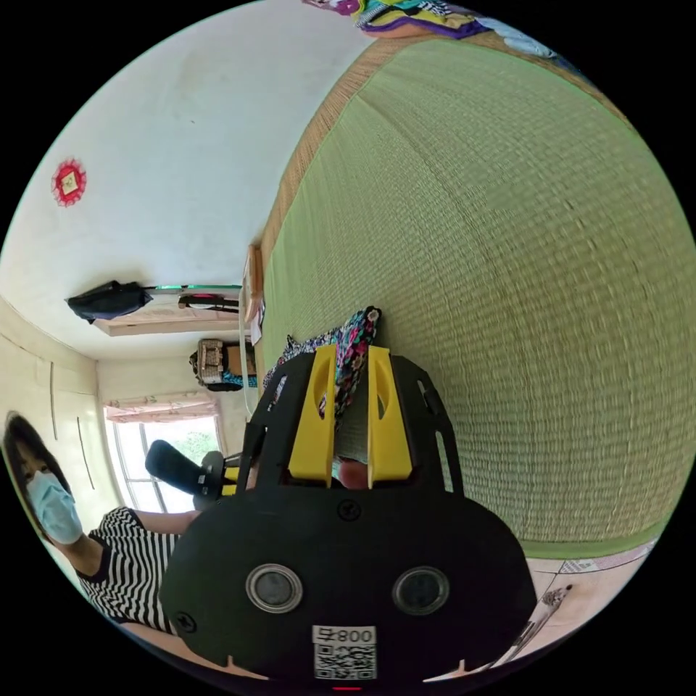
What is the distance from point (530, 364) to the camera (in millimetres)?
85

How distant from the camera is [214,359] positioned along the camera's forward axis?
165.7 centimetres

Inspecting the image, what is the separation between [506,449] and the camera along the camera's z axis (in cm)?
9.4

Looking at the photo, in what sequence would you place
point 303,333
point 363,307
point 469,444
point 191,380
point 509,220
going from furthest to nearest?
point 191,380 > point 303,333 > point 363,307 > point 469,444 > point 509,220

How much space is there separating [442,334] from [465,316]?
0.022 metres

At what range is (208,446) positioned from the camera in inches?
77.92

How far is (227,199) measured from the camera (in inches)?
19.40

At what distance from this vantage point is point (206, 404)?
193.7 cm

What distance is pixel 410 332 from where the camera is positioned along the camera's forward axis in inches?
6.38

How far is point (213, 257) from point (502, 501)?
3.673 feet

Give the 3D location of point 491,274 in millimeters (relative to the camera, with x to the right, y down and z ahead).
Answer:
(84, -48, 101)

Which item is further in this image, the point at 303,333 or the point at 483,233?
the point at 303,333

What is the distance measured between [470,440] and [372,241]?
203 mm

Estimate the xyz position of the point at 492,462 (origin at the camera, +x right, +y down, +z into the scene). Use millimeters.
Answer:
(90, 69, 101)

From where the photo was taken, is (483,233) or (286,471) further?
(483,233)

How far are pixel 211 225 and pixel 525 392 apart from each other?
3.107 feet

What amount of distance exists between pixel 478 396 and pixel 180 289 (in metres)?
1.356

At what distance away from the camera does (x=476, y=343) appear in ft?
0.372

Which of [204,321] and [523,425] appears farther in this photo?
[204,321]

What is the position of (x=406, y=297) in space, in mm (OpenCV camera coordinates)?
(46, -47, 165)

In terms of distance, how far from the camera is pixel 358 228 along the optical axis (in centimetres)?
21.4

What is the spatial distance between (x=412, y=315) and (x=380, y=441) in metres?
0.117

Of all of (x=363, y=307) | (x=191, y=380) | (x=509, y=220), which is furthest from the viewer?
(x=191, y=380)
